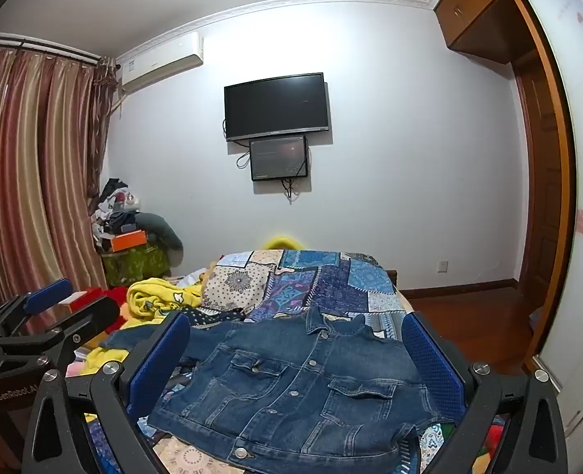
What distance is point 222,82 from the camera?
162.3 cm

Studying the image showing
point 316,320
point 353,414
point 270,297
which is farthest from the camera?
point 270,297

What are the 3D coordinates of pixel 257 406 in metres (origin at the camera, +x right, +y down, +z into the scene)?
(-0.059, 0.294, 0.363)

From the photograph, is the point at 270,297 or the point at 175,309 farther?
the point at 270,297

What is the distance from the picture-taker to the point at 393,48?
138.4 cm

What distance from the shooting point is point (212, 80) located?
162.7 centimetres

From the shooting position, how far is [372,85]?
4.880ft

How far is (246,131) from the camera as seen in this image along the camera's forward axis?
162.3 centimetres

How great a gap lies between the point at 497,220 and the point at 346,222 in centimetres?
131.6

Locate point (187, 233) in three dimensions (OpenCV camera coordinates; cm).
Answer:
(-84.4, -2.9, 193.2)

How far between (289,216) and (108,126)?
80.10 inches

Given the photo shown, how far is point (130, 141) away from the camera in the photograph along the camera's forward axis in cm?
183.3

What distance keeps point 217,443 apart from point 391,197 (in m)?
1.71

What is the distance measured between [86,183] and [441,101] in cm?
295.8

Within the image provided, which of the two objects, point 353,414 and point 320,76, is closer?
point 353,414

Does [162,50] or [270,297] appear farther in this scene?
[162,50]

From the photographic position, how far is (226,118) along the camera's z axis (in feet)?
5.32

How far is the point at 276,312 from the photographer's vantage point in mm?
788

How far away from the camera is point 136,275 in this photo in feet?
5.16

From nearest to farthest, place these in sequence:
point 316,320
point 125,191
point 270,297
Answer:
point 316,320 → point 270,297 → point 125,191

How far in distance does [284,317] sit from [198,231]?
1.46 m

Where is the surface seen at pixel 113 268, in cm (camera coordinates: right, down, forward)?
(-137.5, 23.6, 158.2)

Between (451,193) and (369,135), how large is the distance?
74.7cm
